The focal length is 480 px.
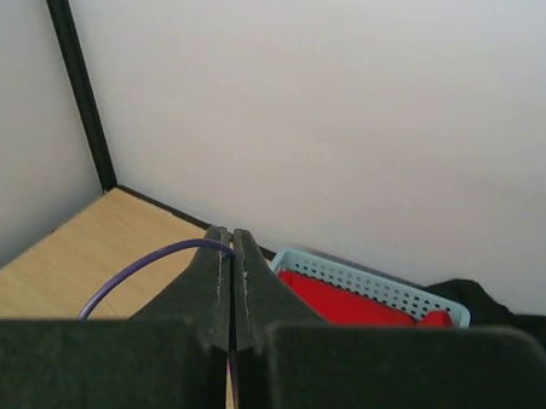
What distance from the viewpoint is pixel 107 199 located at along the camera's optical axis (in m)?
1.033

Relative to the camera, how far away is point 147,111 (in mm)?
880

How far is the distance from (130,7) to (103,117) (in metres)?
0.300

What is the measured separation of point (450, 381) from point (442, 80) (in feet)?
1.871

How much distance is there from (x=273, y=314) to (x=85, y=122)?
100.2 cm

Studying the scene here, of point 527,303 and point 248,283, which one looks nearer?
point 248,283

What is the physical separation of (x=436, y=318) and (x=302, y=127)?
13.32 inches

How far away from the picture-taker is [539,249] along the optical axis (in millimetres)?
613

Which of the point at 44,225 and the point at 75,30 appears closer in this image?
the point at 75,30

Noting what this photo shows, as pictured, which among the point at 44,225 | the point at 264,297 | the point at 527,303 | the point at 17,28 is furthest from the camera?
the point at 44,225

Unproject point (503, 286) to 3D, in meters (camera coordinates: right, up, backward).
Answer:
(0.325, -0.115, -0.681)

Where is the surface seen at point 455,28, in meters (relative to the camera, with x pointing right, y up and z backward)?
(0.198, 0.190, -0.506)

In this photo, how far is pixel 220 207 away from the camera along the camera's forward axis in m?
0.934

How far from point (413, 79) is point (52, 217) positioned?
0.806 metres

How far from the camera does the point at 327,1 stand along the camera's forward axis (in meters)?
0.563

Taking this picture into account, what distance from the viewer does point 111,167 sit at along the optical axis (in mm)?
1068

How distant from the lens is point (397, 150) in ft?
2.088

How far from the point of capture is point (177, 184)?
96.8 centimetres

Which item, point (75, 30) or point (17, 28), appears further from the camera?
point (75, 30)

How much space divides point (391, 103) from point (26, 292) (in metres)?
0.709

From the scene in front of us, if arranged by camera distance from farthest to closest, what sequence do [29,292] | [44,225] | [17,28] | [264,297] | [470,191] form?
[44,225], [29,292], [17,28], [470,191], [264,297]

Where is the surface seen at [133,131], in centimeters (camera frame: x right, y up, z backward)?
(-28.3, 15.0, -94.3)

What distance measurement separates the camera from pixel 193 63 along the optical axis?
74.0 centimetres
